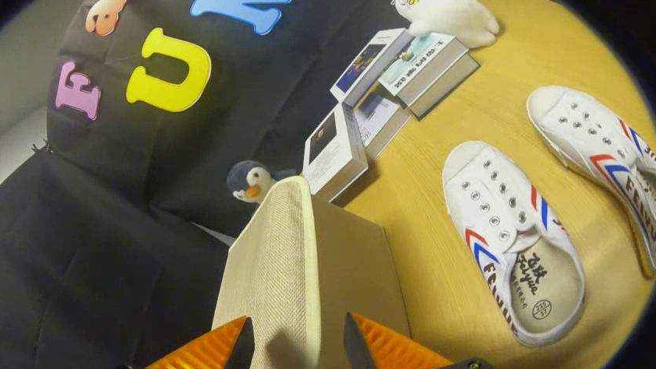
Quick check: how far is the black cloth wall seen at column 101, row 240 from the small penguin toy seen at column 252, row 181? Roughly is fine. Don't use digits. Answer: seventy-two centimetres
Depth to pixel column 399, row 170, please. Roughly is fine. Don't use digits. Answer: forty-one centimetres
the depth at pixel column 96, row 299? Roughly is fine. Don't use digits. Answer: forty-nine centimetres
